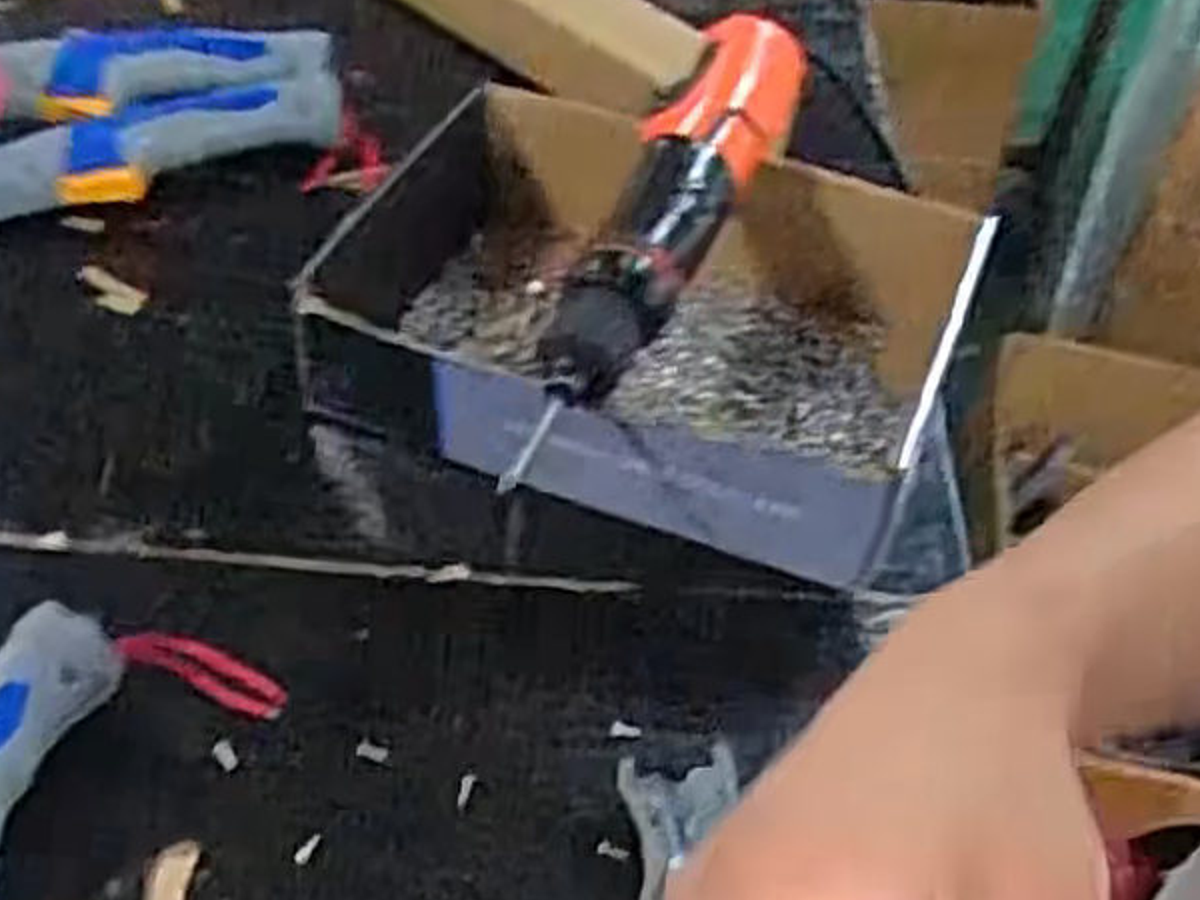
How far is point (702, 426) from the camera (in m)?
0.536
